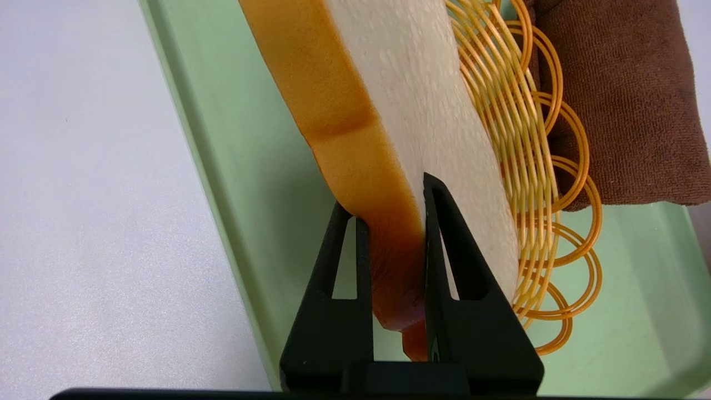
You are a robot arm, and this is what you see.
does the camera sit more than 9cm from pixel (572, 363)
yes
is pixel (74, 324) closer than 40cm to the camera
yes
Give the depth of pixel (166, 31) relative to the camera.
around 17cm
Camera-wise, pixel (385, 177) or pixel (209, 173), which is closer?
pixel (385, 177)
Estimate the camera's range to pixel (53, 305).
around 15cm
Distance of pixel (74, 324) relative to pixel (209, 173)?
around 9cm
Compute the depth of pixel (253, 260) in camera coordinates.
around 17cm
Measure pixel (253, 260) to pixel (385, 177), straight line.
around 10cm
